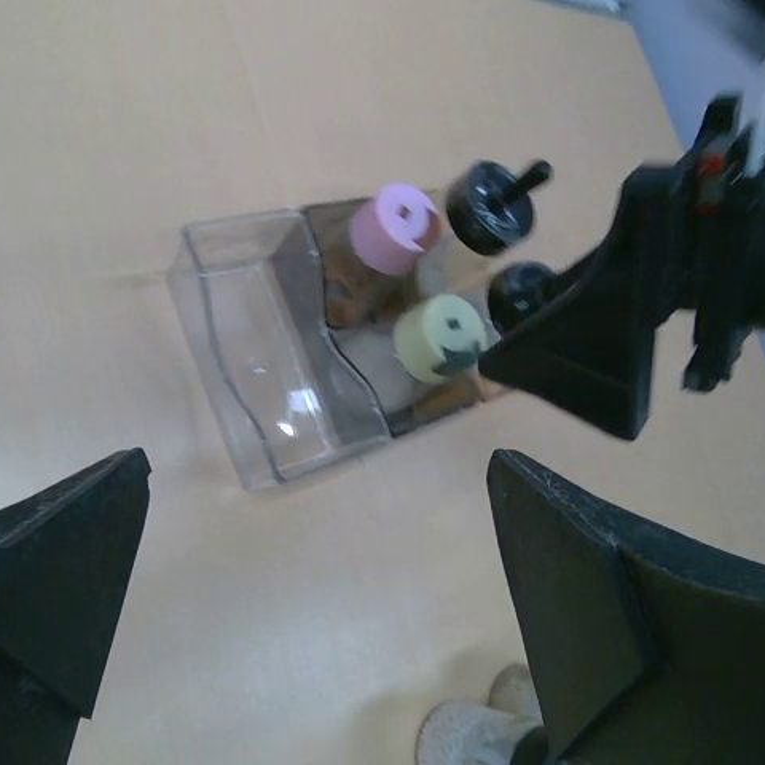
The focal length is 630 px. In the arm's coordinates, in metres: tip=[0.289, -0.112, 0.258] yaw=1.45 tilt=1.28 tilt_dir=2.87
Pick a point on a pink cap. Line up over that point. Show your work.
Pink cap: pixel (396, 227)
Where the gripper would land: (135, 552)
Error right in the image: about 0.112 m
Error up in the image: about 0.184 m
Image right, in the arm's axes = (cos(yaw), sin(yaw)) = (cos(1.45), sin(1.45)) = (0.121, 0.993)
Image up, in the arm's axes = (-sin(yaw), cos(yaw)) = (-0.993, 0.121)
Move = error right * image right + error up * image up = 0.112 * (0.121, 0.993) + 0.184 * (-0.993, 0.121) = (-0.169, 0.133) m
New position = tip + move = (0.289, -0.112) + (-0.169, 0.133) = (0.120, 0.021) m
Distance to move = sqrt((-0.169)^2 + 0.133^2) = 0.215 m
Already lined up (within 0.02 m)? 0.215 >= 0.02, so no
